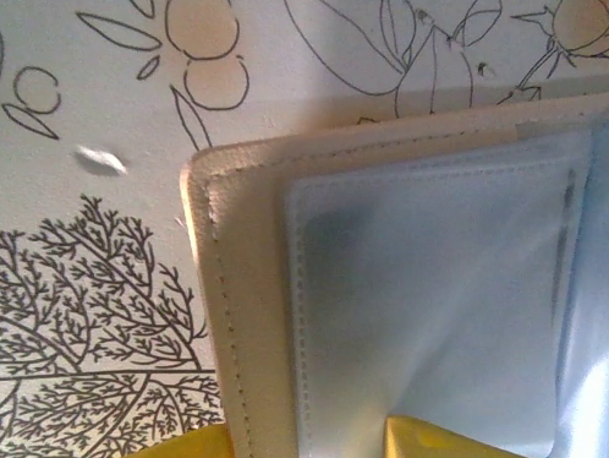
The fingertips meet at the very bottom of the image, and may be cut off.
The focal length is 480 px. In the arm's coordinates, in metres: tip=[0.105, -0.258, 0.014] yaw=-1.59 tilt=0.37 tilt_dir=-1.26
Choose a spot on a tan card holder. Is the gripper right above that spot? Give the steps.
Tan card holder: at (221, 281)
Spot straight below the gripper: (310, 443)
Offset right in the picture ≈ -0.015 m
Offset up in the picture ≈ 0.037 m
Picture right, in the arm's axes = (cos(yaw), sin(yaw)) = (cos(-1.59), sin(-1.59)) = (-0.019, -1.000)
Picture up, in the arm's axes = (-sin(yaw), cos(yaw)) = (1.000, -0.019)
Move = offset right * picture right + offset up * picture up = -0.015 * (-0.019, -1.000) + 0.037 * (1.000, -0.019) = (0.037, 0.014) m
Goal = tip + move = (0.105, -0.258) + (0.037, 0.014) = (0.142, -0.244) m
Distance to move = sqrt(0.037^2 + 0.014^2) = 0.040 m
Lined up (within 0.02 m)? 0.040 >= 0.02, so no
